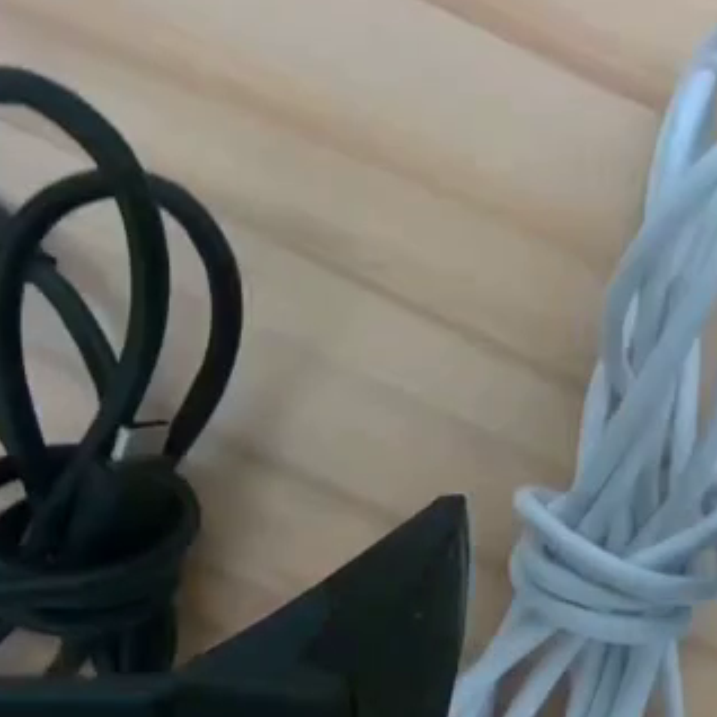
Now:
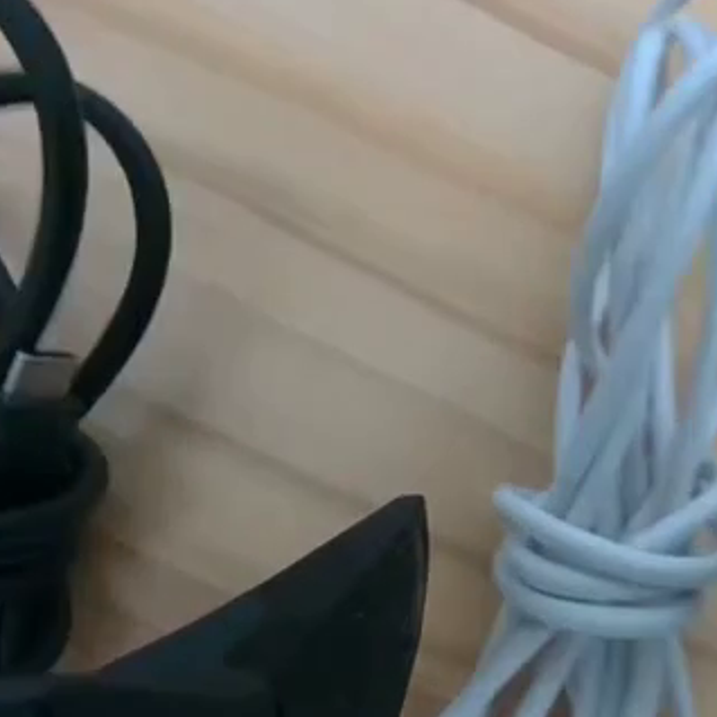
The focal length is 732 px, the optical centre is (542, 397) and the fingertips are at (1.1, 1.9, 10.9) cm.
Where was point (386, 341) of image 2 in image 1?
[435, 376]
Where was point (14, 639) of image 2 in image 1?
[132, 654]
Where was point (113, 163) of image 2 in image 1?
[189, 245]
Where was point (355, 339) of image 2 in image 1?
[408, 376]
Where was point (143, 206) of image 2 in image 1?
[216, 286]
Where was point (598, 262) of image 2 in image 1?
[628, 299]
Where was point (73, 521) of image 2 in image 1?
[174, 558]
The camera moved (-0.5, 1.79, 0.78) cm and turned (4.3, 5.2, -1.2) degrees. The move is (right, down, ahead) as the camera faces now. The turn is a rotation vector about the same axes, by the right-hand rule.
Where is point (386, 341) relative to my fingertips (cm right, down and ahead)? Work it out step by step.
Same point in image 1: (435, 376)
Lens distortion: small
Without the rotation = (435, 376) rotated by (-4.3, -5.2, 1.2) degrees = (366, 428)
Disparity in y = 428 - 341 = 87 px
Pixels from centre = 428 - 397 = 31 px
Depth = (focal length * move down - pixels from centre * move ahead) / disparity = (732 * 1.79 - 31 * 0.78) / 87 = (1310.28 - 24.18) / 87 = 1286.1 / 87 = 14.8 cm
Right of the camera = (x - centre x) * depth / focal length = (386 - 542) * 14.8 / 732 = -3.2 cm
Down from the camera = (y - centre y) * depth / focal length = (341 - 397) * 14.8 / 732 = -1.1 cm
Offset = (right, down, depth) - fingertips = (-3.2, -1.1, 14.8) - (1.1, 1.9, 10.9) = (-4.3, -3.0, 3.9) cm
Would closing now pinch that exact spot? no
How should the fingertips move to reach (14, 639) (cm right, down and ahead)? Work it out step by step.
Same point in image 1: (132, 654)
Lens distortion: small
Without the rotation = (132, 654) rotated by (-4.3, -5.2, 1.2) degrees = (19, 725)
Disparity in y = 725 - 639 = 86 px
Pixels from centre = 725 - 397 = 328 px
Depth = (focal length * move down - pixels from centre * move ahead) / disparity = (732 * 1.79 - 328 * 0.78) / 86 = (1310.28 - 255.84) / 86 = 1054.44 / 86 = 12.3 cm
Right of the camera = (x - centre x) * depth / focal length = (14 - 542) * 12.3 / 732 = -8.9 cm
Down from the camera = (y - centre y) * depth / focal length = (639 - 397) * 12.3 / 732 = 4.1 cm
Offset = (right, down, depth) - fingertips = (-8.9, 4.1, 12.3) - (1.1, 1.9, 10.9) = (-10.0, 2.2, 1.4) cm
Would closing now pinch that exact spot? no
